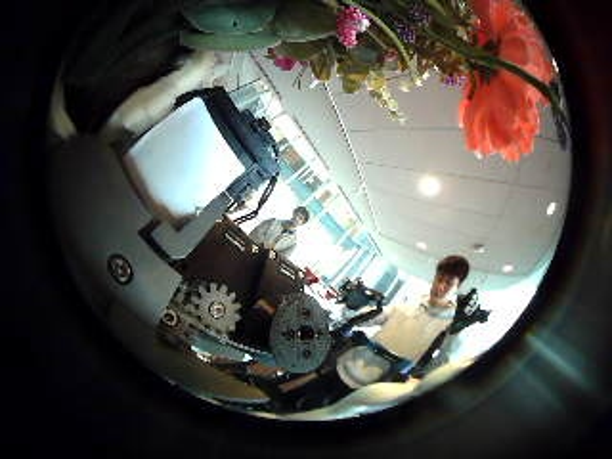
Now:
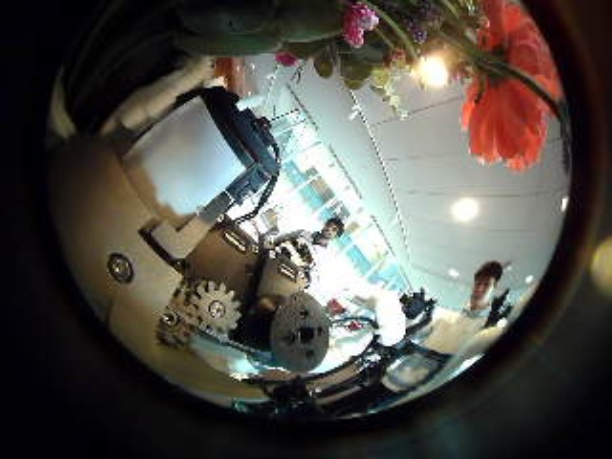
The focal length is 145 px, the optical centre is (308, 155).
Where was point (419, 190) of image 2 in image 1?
[384, 162]
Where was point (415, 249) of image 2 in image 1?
[385, 220]
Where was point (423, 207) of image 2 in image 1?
[389, 179]
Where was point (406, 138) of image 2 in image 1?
[371, 109]
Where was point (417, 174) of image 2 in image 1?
[382, 147]
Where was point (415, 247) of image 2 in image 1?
[385, 218]
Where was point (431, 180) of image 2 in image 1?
[396, 153]
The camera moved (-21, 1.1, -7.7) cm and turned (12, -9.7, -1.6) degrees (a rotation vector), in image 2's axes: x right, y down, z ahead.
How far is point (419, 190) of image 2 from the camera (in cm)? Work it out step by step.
Same point in image 1: (384, 162)
Lens distortion: too large to triangulate
Depth ≈ 173.1 cm
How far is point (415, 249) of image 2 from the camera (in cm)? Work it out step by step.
Same point in image 1: (385, 220)
Lens distortion: too large to triangulate
Depth ≈ 215.5 cm
